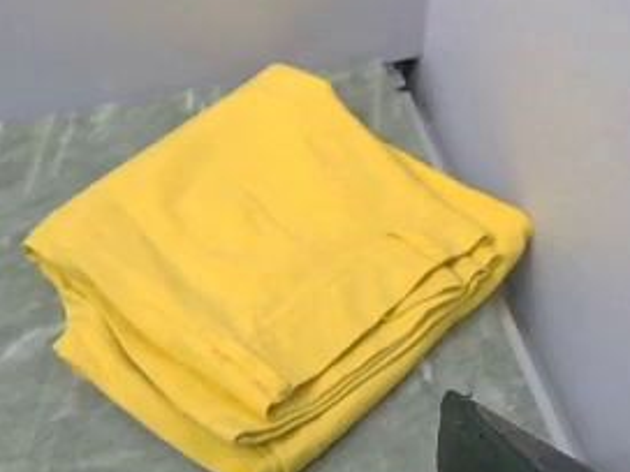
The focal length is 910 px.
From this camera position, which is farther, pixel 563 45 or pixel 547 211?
pixel 547 211

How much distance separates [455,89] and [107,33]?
0.902 ft

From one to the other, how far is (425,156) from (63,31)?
0.30 meters

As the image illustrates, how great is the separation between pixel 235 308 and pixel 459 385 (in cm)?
15.0

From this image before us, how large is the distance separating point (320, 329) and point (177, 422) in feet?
0.35

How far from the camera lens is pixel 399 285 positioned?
1.955ft

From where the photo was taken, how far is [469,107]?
71.5cm

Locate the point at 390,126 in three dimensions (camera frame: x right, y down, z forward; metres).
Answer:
(0.058, -0.087, 0.748)

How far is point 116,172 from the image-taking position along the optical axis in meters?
0.67

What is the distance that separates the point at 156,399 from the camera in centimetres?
55.5

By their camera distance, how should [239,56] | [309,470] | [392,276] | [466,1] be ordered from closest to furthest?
[309,470], [392,276], [466,1], [239,56]

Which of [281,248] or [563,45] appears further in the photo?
[281,248]

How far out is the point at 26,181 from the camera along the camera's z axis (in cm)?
69.5

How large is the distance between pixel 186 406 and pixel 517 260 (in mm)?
246

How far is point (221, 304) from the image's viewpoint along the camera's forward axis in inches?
22.94

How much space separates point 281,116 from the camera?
2.286 feet

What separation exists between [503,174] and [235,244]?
0.20m

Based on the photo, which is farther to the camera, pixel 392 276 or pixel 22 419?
pixel 392 276

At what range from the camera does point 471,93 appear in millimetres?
706

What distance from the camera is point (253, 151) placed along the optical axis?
2.228 ft

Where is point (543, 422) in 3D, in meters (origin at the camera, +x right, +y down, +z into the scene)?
(0.139, 0.115, 0.573)

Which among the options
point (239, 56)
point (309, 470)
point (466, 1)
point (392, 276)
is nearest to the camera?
point (309, 470)

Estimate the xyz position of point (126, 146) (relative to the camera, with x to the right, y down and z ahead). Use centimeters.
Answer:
(-15.1, -7.1, 72.2)
